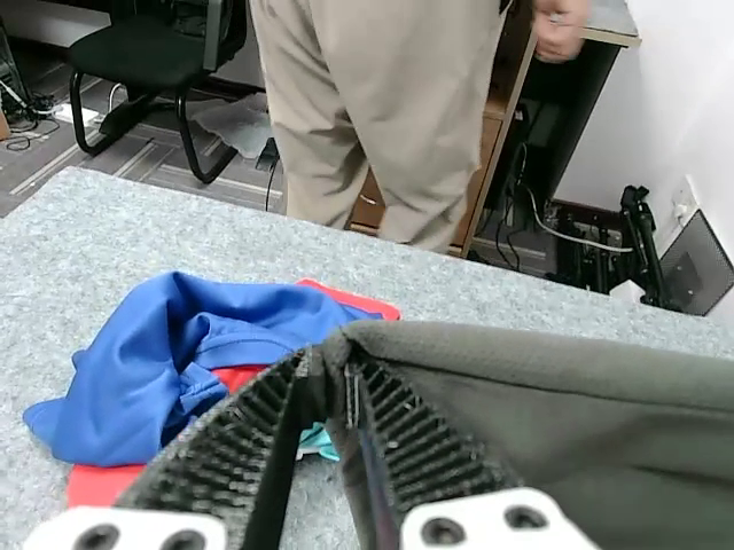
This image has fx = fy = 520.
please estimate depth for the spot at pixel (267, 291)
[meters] 0.443 m
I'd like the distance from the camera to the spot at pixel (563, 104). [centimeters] 145.8 cm
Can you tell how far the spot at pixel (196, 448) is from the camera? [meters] 0.090 m
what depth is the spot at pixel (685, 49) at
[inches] 46.2 in
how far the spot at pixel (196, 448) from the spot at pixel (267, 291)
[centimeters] 35.7 cm
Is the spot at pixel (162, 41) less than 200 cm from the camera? yes
